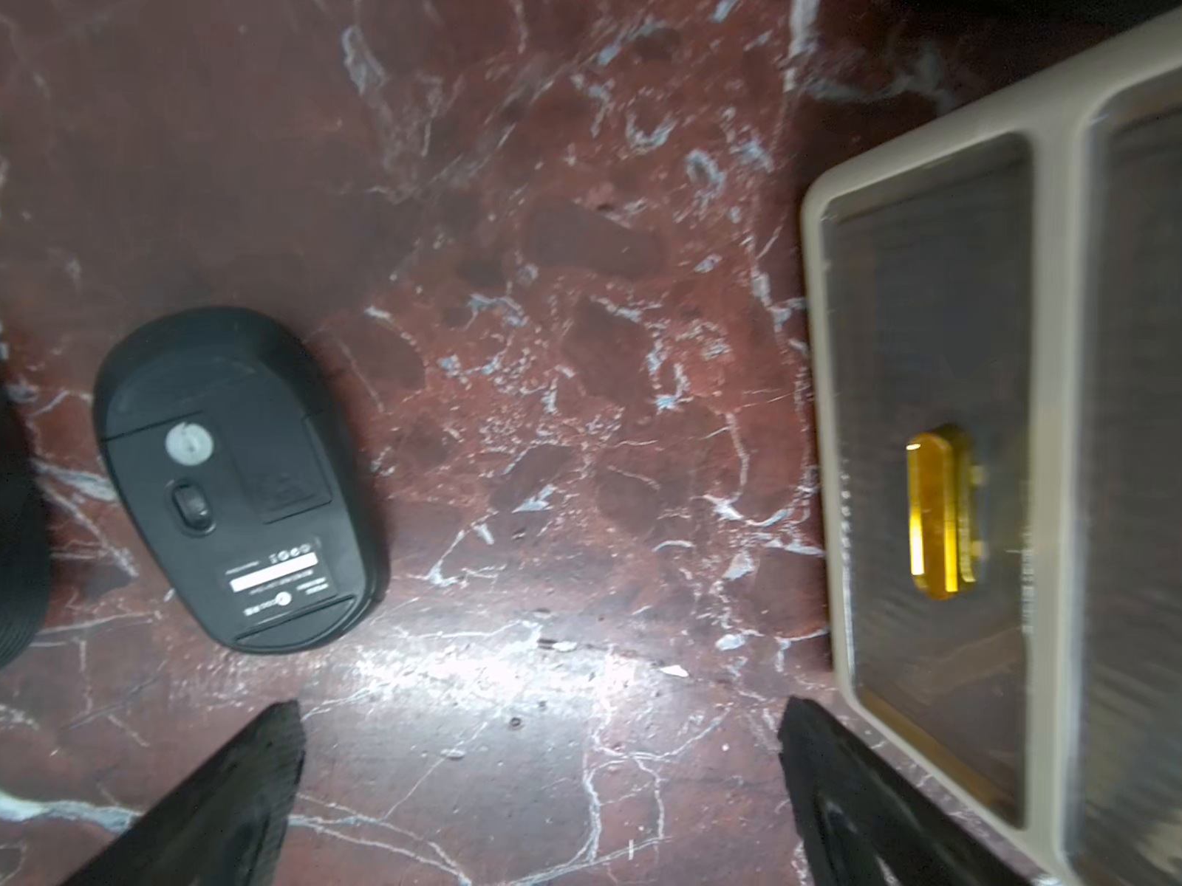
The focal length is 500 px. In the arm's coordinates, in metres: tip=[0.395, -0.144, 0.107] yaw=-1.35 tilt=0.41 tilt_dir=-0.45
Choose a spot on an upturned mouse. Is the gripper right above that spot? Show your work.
Upturned mouse: at (239, 478)
Spot straight below the gripper: (476, 551)
Offset right in the image ≈ -0.067 m
Offset up in the image ≈ 0.036 m
Image right, in the arm's axes = (cos(yaw), sin(yaw)) = (cos(-1.35), sin(-1.35)) = (0.219, -0.976)
Image up, in the arm's axes = (-sin(yaw), cos(yaw)) = (0.976, 0.219)
Move = offset right × image right + offset up × image up = -0.067 × (0.219, -0.976) + 0.036 × (0.976, 0.219) = (0.020, 0.073) m
Goal = tip + move = (0.395, -0.144) + (0.020, 0.073) = (0.415, -0.071) m
Length of the move = √(0.020² + 0.073²) = 0.076 m
Lined up (within 0.02 m)? 0.076 ≥ 0.02, so no
